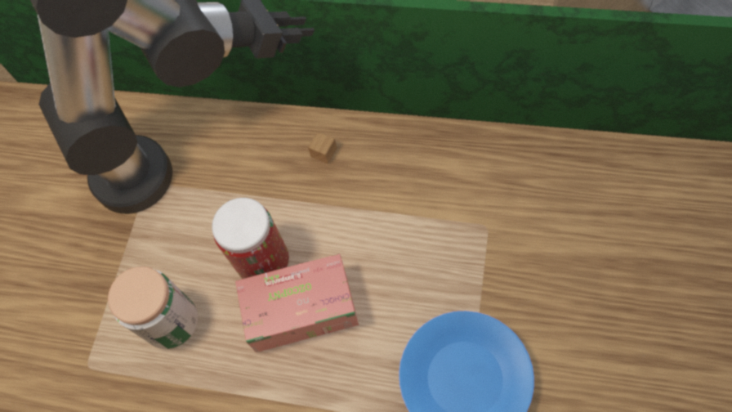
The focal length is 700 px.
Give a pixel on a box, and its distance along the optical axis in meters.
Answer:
(296,303), 0.988 meters

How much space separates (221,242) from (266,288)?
103 mm

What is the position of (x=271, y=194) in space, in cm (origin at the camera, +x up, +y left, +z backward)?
(1.8, 15.3, -113.6)

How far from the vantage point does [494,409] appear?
0.961 metres

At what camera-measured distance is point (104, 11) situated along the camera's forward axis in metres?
0.806

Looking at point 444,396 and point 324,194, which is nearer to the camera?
point 444,396

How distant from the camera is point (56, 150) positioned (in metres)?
1.206

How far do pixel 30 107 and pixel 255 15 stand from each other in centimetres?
49.9

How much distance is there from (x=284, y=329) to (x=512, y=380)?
325mm

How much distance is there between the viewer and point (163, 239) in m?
1.117

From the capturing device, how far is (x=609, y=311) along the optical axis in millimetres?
1012

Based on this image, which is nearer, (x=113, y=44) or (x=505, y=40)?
(x=505, y=40)

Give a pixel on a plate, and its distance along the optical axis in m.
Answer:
(466, 366), 0.991 m

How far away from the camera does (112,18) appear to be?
2.688 feet

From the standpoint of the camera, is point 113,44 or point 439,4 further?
point 113,44

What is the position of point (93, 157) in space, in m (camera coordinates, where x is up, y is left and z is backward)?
(0.069, 0.386, -0.989)

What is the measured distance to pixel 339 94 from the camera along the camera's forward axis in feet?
4.567

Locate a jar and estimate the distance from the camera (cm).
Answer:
(153,307), 92.4 cm

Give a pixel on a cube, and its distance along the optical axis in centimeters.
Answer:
(322,147), 112.8 centimeters

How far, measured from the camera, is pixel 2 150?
1.216 metres

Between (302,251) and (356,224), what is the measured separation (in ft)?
0.310
